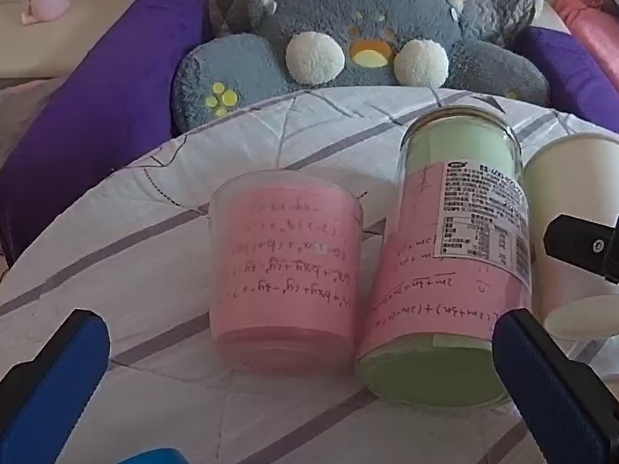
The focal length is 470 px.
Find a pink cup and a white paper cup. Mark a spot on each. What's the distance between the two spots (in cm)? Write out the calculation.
Pink cup: at (284, 229), depth ≈ 17.3 cm
White paper cup: at (586, 175), depth ≈ 19.3 cm
Gap across the image ≈ 14.5 cm
Depth gap = 19.3 − 17.3 = 2.0 cm
Total distance = √(gap across the image² + depth gap²) = √(14.5² + 2.0²) = 14.6 cm
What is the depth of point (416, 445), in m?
0.162
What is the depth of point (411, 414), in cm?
17.1
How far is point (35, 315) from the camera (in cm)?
19.5
